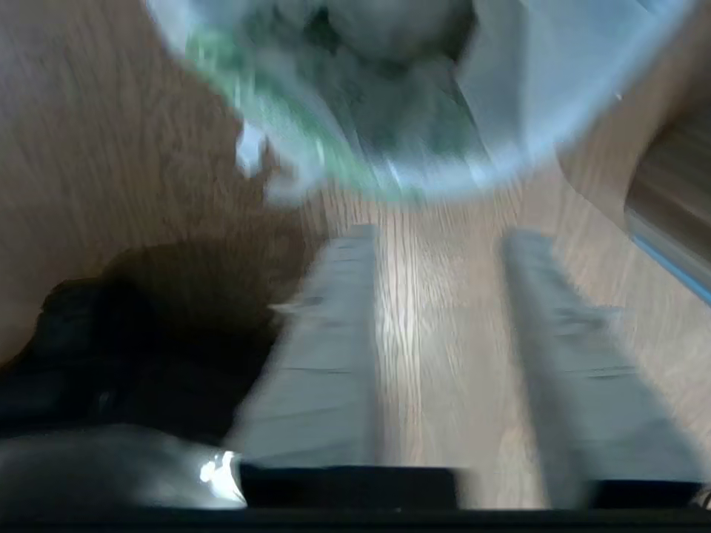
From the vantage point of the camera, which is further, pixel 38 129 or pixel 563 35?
pixel 38 129

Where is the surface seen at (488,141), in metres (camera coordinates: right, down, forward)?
(0.061, -0.057, 0.215)

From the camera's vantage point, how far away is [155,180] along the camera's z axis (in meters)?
0.515

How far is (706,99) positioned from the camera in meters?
0.480

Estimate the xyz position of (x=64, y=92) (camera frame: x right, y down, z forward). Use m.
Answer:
(-0.269, -0.162, 0.470)

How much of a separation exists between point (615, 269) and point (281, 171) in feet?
1.415

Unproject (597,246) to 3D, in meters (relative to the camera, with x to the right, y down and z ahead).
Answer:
(0.299, -0.025, 0.569)

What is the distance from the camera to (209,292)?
0.582 meters

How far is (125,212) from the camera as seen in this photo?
0.530 meters

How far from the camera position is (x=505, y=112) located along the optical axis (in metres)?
0.208

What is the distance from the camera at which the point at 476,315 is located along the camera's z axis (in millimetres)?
618

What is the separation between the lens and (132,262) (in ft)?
1.836

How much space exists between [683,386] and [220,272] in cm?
71.3

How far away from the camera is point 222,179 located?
0.515 metres

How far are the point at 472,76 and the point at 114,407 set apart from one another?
36.4cm

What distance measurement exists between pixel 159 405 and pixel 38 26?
13.58 inches

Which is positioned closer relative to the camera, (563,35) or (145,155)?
(563,35)

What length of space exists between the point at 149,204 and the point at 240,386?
0.215m

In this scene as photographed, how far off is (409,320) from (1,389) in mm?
412

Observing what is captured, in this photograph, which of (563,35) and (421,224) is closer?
(563,35)

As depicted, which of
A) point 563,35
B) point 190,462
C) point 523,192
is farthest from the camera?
point 523,192

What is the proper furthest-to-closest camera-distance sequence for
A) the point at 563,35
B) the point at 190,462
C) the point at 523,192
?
the point at 523,192 > the point at 190,462 > the point at 563,35

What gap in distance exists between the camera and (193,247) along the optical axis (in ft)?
1.817
